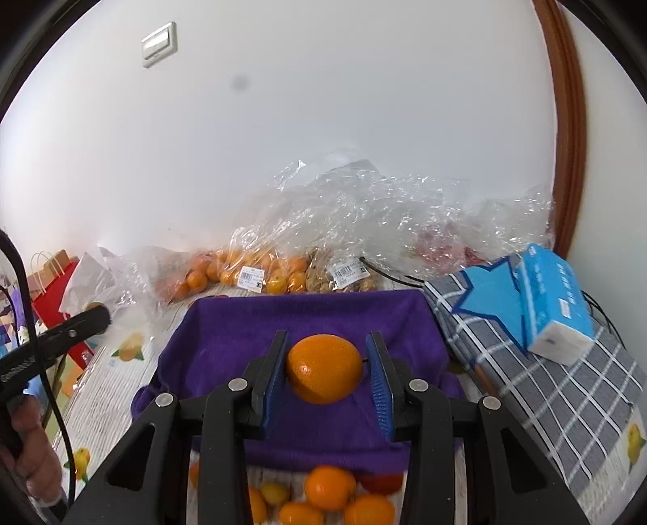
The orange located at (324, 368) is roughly 3 centimetres across.
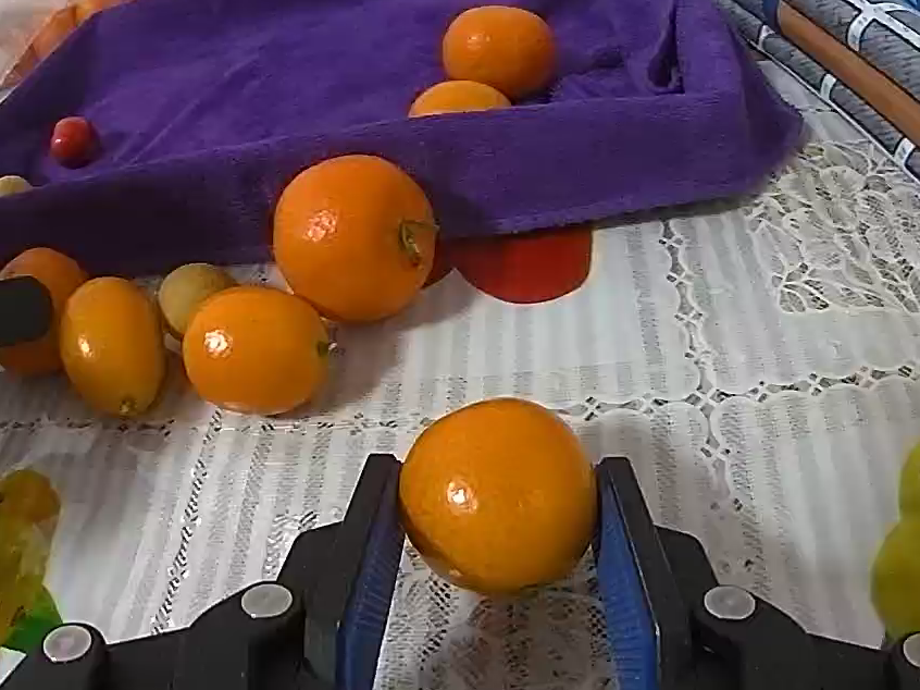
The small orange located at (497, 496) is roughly 3 centimetres across.
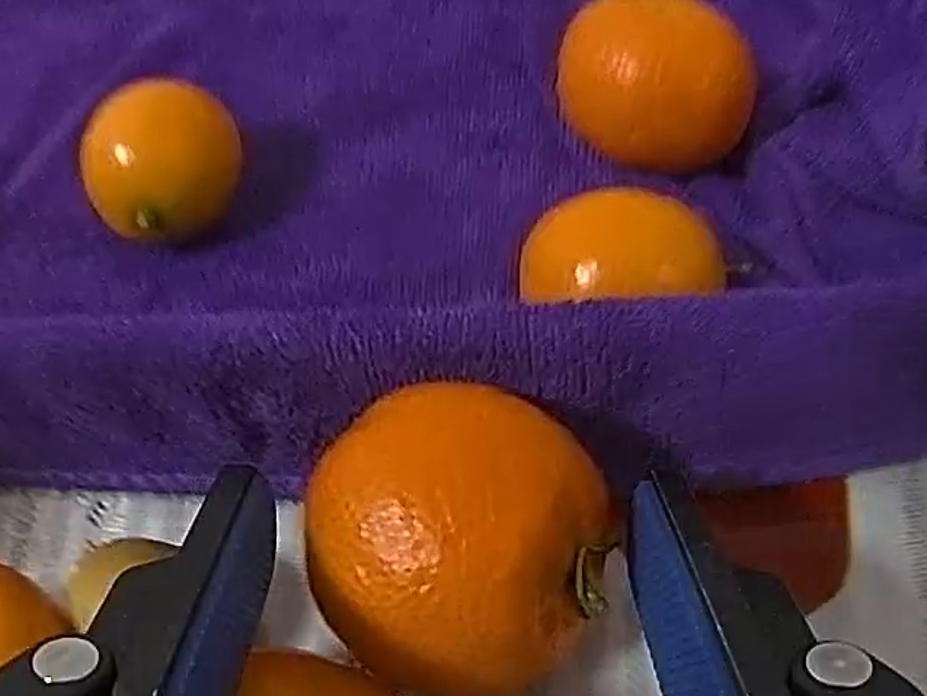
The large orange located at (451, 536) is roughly 4 centimetres across.
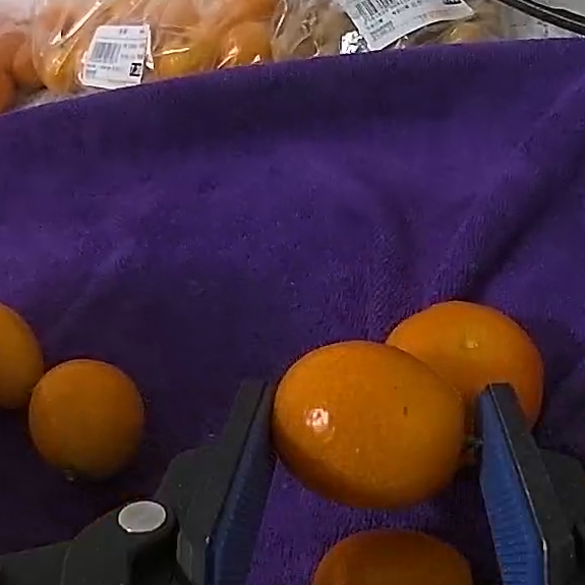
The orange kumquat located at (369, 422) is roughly 3 centimetres across.
